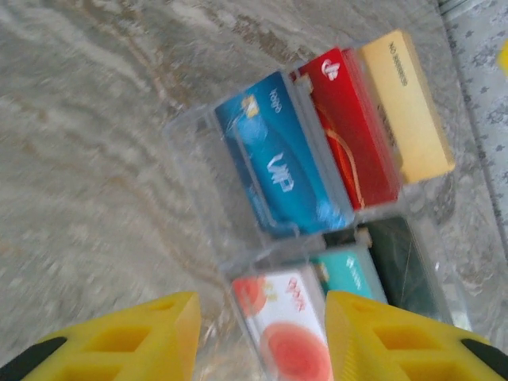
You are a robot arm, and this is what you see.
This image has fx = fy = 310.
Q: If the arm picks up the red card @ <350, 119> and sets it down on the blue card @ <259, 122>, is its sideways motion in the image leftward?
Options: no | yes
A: yes
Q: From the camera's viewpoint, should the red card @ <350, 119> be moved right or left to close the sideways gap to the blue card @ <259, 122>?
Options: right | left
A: left
